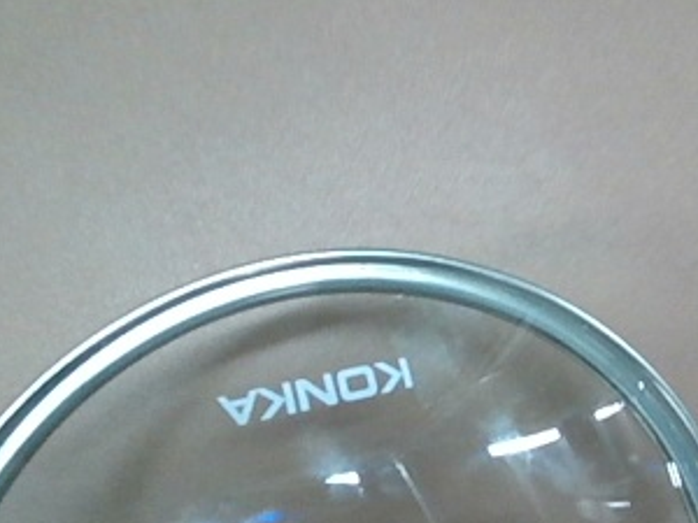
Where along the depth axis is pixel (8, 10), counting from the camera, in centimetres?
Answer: approximately 24.4 centimetres
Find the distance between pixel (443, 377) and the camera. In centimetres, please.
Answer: approximately 23.1 centimetres
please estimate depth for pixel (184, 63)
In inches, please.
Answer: approximately 9.6 inches
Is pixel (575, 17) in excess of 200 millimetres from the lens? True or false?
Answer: true
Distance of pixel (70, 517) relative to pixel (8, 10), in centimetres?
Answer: approximately 12.6 centimetres
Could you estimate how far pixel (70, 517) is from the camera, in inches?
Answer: approximately 9.0 inches
